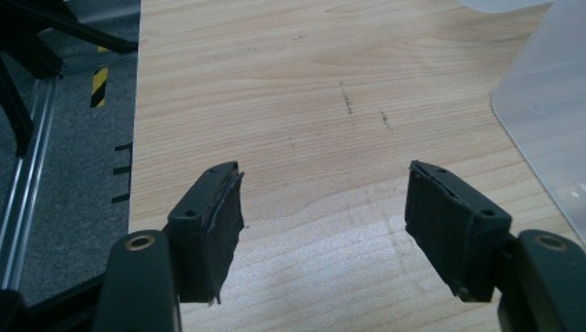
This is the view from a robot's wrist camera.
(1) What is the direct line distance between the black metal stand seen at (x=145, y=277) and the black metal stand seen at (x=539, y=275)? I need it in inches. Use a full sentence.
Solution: Taking depth into account, the black metal stand seen at (x=145, y=277) and the black metal stand seen at (x=539, y=275) are 3.6 inches apart.
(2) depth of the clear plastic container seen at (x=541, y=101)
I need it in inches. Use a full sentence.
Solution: The range from the camera to the clear plastic container seen at (x=541, y=101) is 6.4 inches.
